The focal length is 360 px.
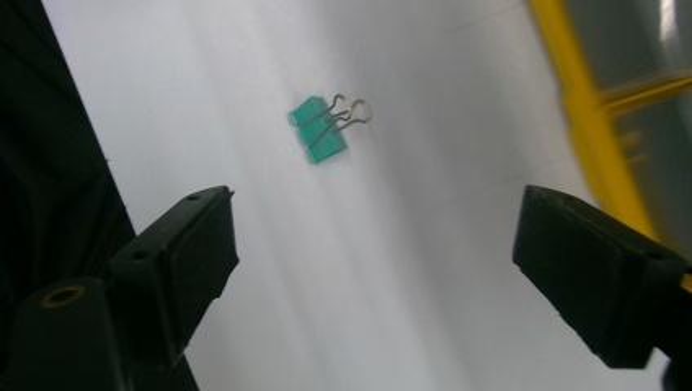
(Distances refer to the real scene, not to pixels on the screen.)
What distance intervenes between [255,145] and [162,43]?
0.335 ft

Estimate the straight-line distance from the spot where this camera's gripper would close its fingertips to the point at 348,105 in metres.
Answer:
0.171

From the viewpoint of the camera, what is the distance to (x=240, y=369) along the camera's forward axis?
0.888 ft

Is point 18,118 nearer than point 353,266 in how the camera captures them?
No

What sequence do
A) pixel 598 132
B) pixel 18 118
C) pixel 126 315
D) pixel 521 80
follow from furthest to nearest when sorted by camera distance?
1. pixel 18 118
2. pixel 521 80
3. pixel 598 132
4. pixel 126 315

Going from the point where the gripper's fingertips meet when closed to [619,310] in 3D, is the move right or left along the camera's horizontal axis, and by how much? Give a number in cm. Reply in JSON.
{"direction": "right", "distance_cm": 4.4}

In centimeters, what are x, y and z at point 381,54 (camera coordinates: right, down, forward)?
(2.7, -10.6, 26.6)

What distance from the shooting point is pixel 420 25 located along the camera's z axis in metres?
0.266

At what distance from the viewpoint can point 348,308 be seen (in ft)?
0.893

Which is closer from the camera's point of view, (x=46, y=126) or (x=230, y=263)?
(x=230, y=263)

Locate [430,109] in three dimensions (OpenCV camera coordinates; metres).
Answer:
(0.064, -0.065, 0.268)

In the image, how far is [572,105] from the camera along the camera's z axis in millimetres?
252

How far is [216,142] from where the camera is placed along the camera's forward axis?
26.4 centimetres

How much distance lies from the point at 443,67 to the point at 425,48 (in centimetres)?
2.0

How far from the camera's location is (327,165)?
10.54 inches

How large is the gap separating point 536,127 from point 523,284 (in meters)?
0.121

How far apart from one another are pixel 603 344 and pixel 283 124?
0.233 meters

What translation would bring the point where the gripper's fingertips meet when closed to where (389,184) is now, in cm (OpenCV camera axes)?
(2.4, -1.4, 15.7)

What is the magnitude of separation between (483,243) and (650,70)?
14.6 centimetres

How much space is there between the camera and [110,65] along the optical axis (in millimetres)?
260

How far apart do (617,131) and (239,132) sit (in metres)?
0.264

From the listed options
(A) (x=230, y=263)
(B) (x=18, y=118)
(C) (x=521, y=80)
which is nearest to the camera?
(A) (x=230, y=263)

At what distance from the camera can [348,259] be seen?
271 millimetres

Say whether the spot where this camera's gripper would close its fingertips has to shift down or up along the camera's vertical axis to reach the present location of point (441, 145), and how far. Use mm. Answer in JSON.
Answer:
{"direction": "up", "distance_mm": 44}

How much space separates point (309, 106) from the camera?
0.248m

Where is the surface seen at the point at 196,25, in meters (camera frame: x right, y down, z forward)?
(-0.110, -0.126, 0.261)

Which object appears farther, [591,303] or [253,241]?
[253,241]
